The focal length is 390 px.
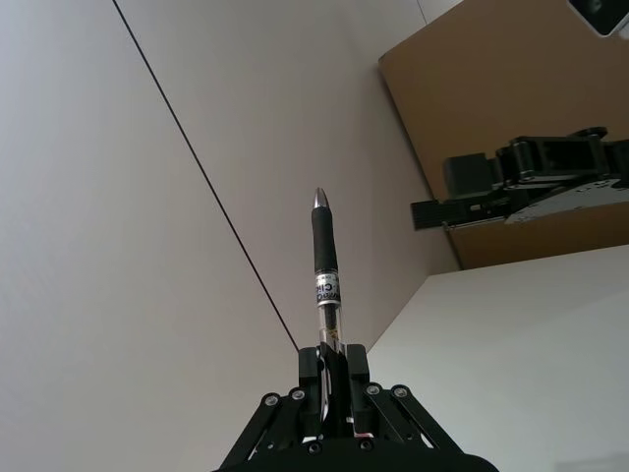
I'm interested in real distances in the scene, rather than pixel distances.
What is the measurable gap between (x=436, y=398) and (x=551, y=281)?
1.234 feet

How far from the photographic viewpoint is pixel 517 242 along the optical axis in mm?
896

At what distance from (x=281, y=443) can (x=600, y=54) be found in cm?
84.9

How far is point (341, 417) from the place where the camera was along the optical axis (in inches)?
6.02

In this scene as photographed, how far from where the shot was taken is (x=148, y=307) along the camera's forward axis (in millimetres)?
463

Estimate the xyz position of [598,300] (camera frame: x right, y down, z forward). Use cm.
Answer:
(46.3, 11.5, 63.0)

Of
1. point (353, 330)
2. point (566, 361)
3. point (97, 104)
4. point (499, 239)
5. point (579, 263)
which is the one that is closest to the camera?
point (97, 104)

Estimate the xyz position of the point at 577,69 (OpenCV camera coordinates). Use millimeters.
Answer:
(483, -297, 708)

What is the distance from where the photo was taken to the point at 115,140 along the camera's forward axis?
477mm

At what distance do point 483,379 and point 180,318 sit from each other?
16.37 inches

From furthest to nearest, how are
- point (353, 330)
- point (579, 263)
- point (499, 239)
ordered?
point (499, 239)
point (579, 263)
point (353, 330)

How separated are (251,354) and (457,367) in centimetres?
30.6

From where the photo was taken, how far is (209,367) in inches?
19.63

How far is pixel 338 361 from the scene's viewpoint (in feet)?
0.530

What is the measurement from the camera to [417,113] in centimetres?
91.3

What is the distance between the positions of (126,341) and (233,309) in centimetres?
14.5

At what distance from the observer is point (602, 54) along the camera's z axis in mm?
679

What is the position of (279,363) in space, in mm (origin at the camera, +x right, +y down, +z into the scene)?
(-54, 197, 573)

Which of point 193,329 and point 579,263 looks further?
point 579,263

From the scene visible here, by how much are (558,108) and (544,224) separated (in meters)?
0.248

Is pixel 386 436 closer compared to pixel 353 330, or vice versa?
pixel 386 436

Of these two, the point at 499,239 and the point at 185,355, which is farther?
the point at 499,239

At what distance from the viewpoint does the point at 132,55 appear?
0.515m
